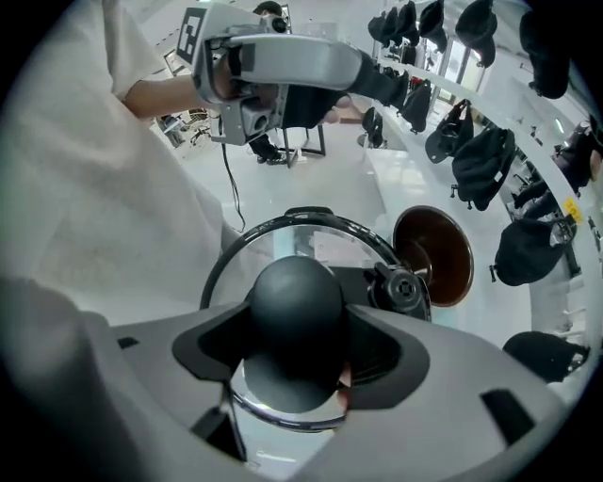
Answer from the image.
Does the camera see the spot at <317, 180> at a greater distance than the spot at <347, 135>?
No
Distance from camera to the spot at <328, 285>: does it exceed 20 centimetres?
No
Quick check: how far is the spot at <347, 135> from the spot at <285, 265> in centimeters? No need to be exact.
232
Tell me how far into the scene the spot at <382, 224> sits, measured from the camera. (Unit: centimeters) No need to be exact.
114
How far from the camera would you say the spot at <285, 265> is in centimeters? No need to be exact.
10
